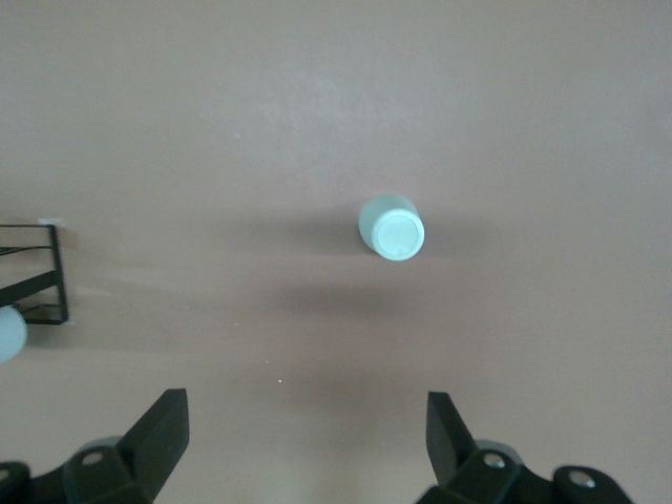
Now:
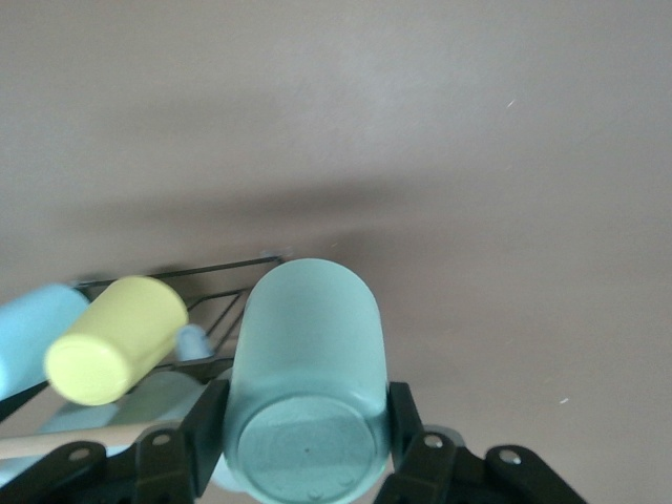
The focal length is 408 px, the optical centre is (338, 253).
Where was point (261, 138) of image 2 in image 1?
[45, 129]
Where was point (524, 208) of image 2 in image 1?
[246, 217]
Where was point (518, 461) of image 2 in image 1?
on the gripper
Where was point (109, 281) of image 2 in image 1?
out of view
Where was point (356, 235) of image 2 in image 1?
[116, 217]
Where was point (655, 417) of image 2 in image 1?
[351, 404]
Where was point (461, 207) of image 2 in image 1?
[198, 208]
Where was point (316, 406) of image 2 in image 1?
out of view
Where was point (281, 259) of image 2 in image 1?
[55, 227]
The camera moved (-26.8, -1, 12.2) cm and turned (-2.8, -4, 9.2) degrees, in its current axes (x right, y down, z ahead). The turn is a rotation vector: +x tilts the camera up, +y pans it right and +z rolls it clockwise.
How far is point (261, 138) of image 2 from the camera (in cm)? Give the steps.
Same point in image 1: (45, 129)
Lens distortion: small
Corrected for the turn = (45, 129) rotated by (2.8, 4, -9.2) degrees = (66, 158)
Shift in x = 66 - 261 = -195 px
Pixels from centre = 66 - 338 = -272 px
Depth = (focal length * move right - pixels from centre * move ahead) / shift = (408 * (-26.8) - (-272) * 12.2) / (-195) = (-10934.4 - (-3318.4)) / (-195) = -7616 / (-195) = 39.1 cm
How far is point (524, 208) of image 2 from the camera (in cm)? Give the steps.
Same point in image 1: (246, 217)
Lens distortion: small
Corrected for the turn = (246, 217) rotated by (2.8, 4, -9.2) degrees = (269, 210)
Shift in x = 269 - 524 = -255 px
Pixels from centre = 269 - 338 = -69 px
Depth = (focal length * move right - pixels from centre * move ahead) / shift = (408 * (-26.8) - (-69) * 12.2) / (-255) = (-10934.4 - (-841.8)) / (-255) = -10092.6 / (-255) = 39.6 cm
